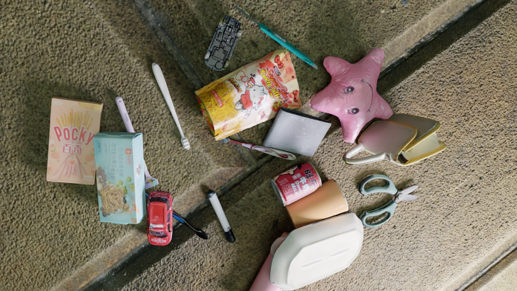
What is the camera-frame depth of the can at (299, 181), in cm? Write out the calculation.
Edge pixels: (275, 193), (317, 172)
True span across the line of sight ~ 10.0 cm
Span in pixels = sqrt((317 - 275)**2 + (193 - 172)**2) = 47 px
Focal length ~ 370 px
Distance from the camera = focal length * true span / span in pixels = 370 * 10.0 / 47 = 78.7 cm
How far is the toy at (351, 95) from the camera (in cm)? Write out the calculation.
Edge pixels: (346, 60), (346, 142)
True span across the line of sight ~ 17.1 cm
Span in pixels = 142 - 60 = 82 px
Distance from the camera = focal length * true span / span in pixels = 370 * 17.1 / 82 = 77.2 cm
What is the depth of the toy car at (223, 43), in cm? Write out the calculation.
Edge pixels: (233, 18), (212, 70)
True span across the line of sight ~ 10.8 cm
Span in pixels = sqrt((233 - 212)**2 + (70 - 18)**2) = 56 px
Distance from the camera = focal length * true span / span in pixels = 370 * 10.8 / 56 = 71.4 cm
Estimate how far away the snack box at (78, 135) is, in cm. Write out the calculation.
Edge pixels: (77, 99), (68, 182)
True span across the line of sight ~ 15.5 cm
Span in pixels = sqrt((77 - 68)**2 + (182 - 99)**2) = 83 px
Distance from the camera = focal length * true span / span in pixels = 370 * 15.5 / 83 = 69.1 cm
